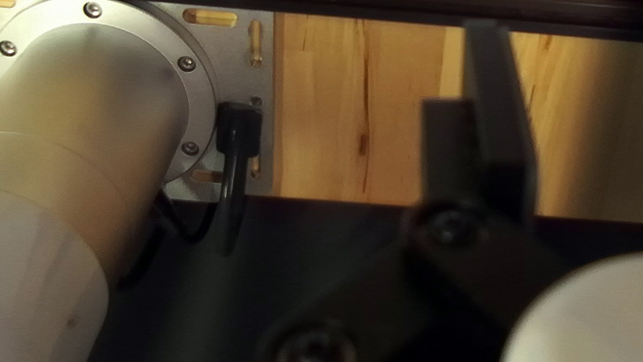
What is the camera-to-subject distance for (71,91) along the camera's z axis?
16.12 inches

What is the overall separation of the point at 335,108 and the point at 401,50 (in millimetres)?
54

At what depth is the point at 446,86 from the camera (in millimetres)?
481

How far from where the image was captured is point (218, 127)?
51.3 centimetres

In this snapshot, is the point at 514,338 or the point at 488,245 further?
the point at 488,245

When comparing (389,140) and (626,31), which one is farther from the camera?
(389,140)

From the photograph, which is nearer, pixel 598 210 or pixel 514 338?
pixel 514 338

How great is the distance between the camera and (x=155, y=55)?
0.47 metres

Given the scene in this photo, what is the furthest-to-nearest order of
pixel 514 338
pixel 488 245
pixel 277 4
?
pixel 277 4 > pixel 488 245 > pixel 514 338

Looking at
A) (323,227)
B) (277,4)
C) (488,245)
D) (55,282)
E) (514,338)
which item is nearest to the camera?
(514,338)

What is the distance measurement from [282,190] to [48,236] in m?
0.21

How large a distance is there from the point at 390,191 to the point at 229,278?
0.14 m

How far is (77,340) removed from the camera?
0.35 metres

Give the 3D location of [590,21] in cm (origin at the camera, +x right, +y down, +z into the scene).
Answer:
(14.1, -8.3, 44.4)

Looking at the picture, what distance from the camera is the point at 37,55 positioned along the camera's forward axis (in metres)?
0.44

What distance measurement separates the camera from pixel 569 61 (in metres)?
0.47

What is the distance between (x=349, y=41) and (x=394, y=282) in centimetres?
37.7

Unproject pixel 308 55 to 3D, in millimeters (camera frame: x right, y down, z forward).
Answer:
(-7, -69, 480)

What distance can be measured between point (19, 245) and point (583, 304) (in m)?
0.30

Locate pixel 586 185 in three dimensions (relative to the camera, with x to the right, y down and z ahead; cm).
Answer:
(15.8, 0.3, 51.7)

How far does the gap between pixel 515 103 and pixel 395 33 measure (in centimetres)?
35.3

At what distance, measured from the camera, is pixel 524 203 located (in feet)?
0.36

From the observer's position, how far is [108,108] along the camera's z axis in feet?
1.36
